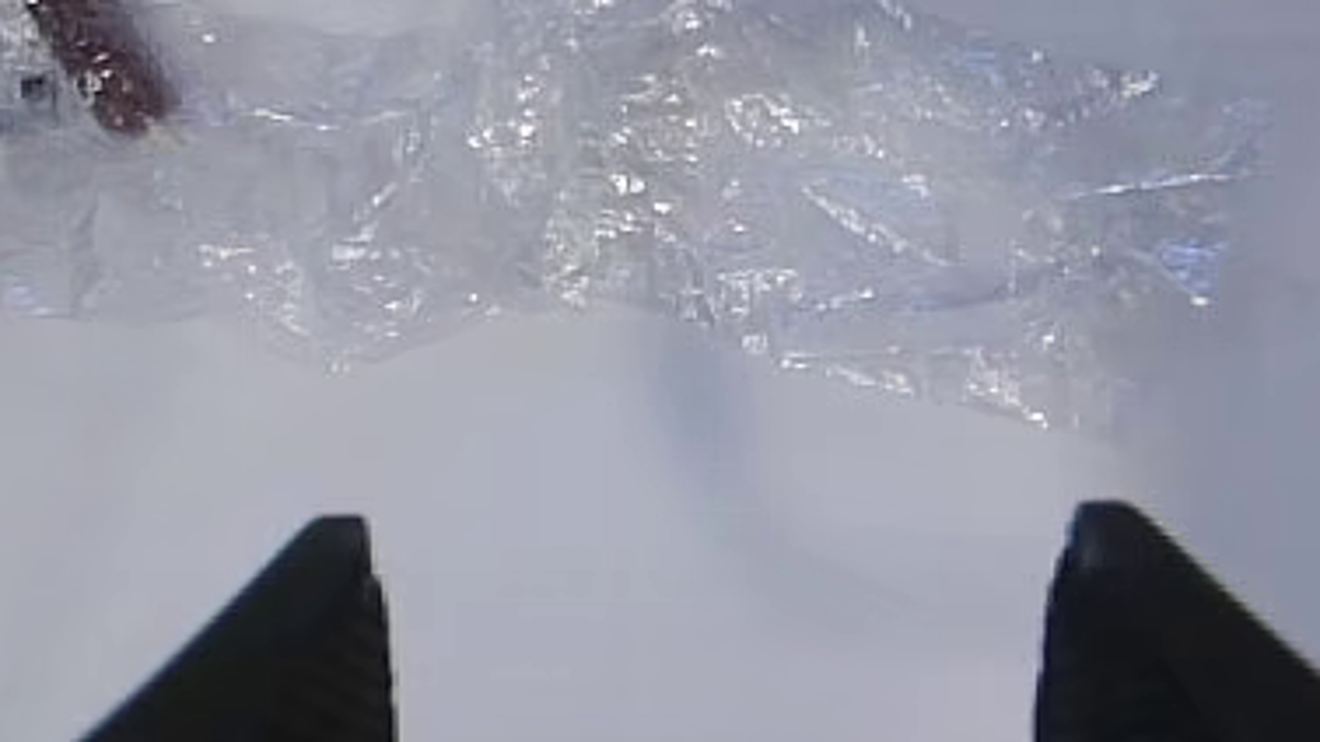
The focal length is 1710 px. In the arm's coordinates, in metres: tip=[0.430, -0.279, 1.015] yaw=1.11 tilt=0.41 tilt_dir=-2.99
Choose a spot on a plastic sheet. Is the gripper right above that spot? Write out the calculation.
Plastic sheet: pixel (649, 176)
Going straight down, the gripper lands at: (958, 220)
Gap right in the image ≈ -0.064 m
Gap up in the image ≈ 0.007 m
Image right, in the arm's axes = (cos(yaw), sin(yaw)) = (cos(1.11), sin(1.11)) = (0.445, 0.896)
Image up, in the arm's axes = (-sin(yaw), cos(yaw)) = (-0.896, 0.445)
Move = gap right × image right + gap up × image up = -0.064 × (0.445, 0.896) + 0.007 × (-0.896, 0.445) = (-0.035, -0.054) m
Goal = tip + move = (0.430, -0.279) + (-0.035, -0.054) = (0.395, -0.333) m
Length of the move = √((-0.035)² + (-0.054)²) = 0.064 m
Lined up (within 0.02 m)? 0.064 ≥ 0.02, so no
